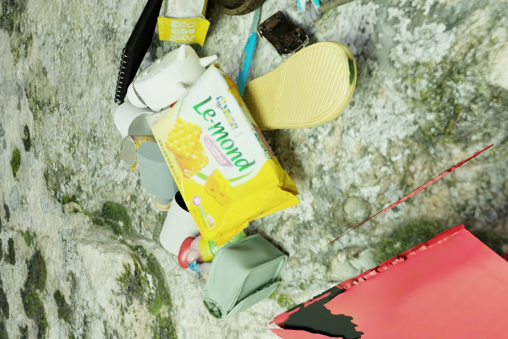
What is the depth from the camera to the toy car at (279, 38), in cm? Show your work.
Edge pixels: (267, 18), (299, 49)
True size across the line of sight: about 6.7 cm
Size in the image = sqrt((299 - 267)^2 + (49 - 18)^2) = 45 px
Focal length: about 470 px
Depth = focal length * true size / size in the image = 470 * 6.7 / 45 = 70.0 cm
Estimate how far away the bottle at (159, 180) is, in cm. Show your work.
Edge pixels: (141, 145), (168, 205)
True size across the line of sight: about 12.3 cm
Size in the image = sqrt((168 - 141)^2 + (205 - 145)^2) = 66 px
Depth = focal length * true size / size in the image = 470 * 12.3 / 66 = 87.6 cm
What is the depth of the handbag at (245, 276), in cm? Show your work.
Edge pixels: (204, 304), (287, 255)
True size across the line of sight: about 14.8 cm
Size in the image = sqrt((287 - 204)^2 + (304 - 255)^2) = 96 px
Depth = focal length * true size / size in the image = 470 * 14.8 / 96 = 72.5 cm
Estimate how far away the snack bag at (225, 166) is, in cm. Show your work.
Edge pixels: (209, 66), (285, 209)
True size across the line of sight: about 24.1 cm
Size in the image = sqrt((285 - 209)^2 + (209 - 66)^2) = 162 px
Depth = focal length * true size / size in the image = 470 * 24.1 / 162 = 69.9 cm
